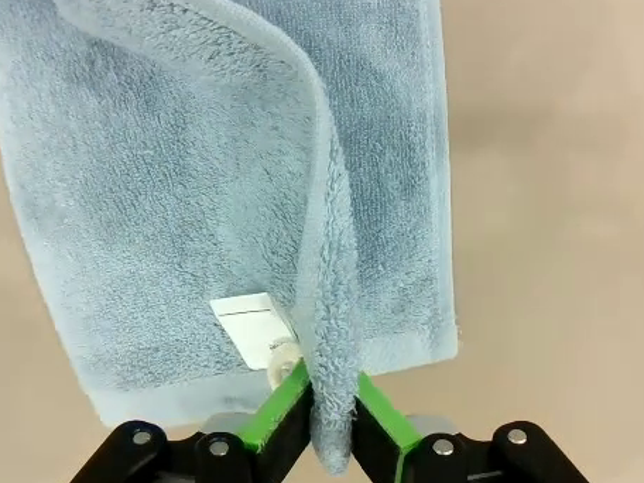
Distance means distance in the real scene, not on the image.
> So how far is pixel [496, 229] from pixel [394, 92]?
About 0.072 metres.
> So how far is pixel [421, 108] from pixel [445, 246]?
About 0.058 metres.
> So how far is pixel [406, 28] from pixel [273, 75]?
About 0.055 metres.
